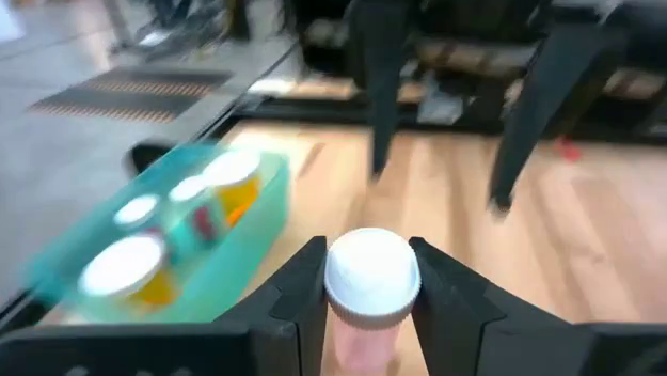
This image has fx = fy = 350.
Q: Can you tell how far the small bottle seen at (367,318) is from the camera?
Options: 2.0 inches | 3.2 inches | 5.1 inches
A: 3.2 inches
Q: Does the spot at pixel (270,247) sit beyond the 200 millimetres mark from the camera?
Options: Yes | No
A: Yes
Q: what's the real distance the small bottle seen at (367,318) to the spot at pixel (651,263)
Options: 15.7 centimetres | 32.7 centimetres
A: 32.7 centimetres
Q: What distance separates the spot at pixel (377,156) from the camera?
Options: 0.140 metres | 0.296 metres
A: 0.140 metres
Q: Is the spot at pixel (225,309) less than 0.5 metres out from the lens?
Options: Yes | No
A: Yes
